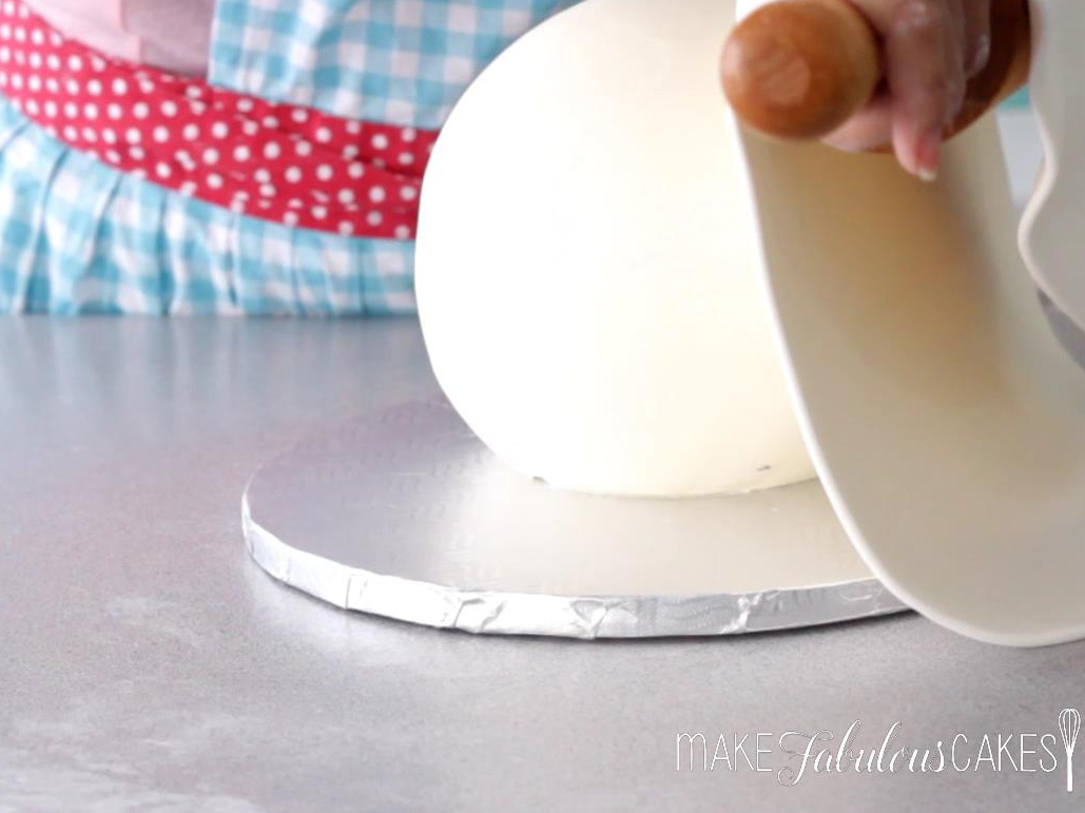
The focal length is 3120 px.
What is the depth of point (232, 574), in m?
1.356
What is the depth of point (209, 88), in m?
1.730
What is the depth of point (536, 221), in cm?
133.8
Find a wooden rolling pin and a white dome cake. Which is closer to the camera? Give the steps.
Wooden rolling pin: at (847, 63), depth ~ 109.5 cm
White dome cake: at (607, 258), depth ~ 132.5 cm
Compare the depths: 109.5 < 132.5
Closer: wooden rolling pin
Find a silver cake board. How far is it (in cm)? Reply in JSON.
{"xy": [541, 544], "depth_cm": 133.5}
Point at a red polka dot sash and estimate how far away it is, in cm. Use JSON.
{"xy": [200, 131], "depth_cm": 172.6}
